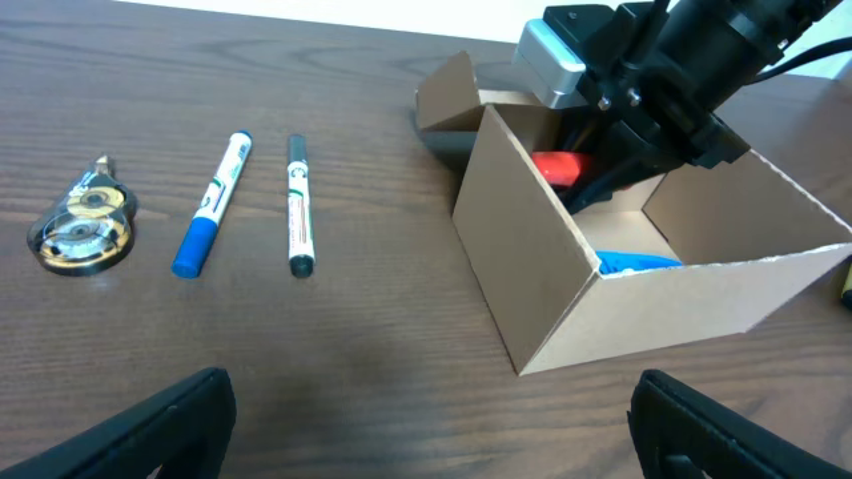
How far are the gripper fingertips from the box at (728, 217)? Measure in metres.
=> My estimate: 0.324 m.
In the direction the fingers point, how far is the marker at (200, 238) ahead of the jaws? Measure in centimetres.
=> 16.5 cm in the pointing direction.
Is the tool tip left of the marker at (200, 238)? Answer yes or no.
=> No
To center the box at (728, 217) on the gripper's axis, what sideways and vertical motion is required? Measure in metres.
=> Move the gripper 0.225 m right and 0.054 m down.
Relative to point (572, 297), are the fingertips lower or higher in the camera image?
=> In the camera image, the fingertips appear lower than point (572, 297).
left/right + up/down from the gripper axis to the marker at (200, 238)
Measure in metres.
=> You'd move 0.139 m left and 0.042 m down.
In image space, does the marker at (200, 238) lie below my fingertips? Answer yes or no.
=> No.
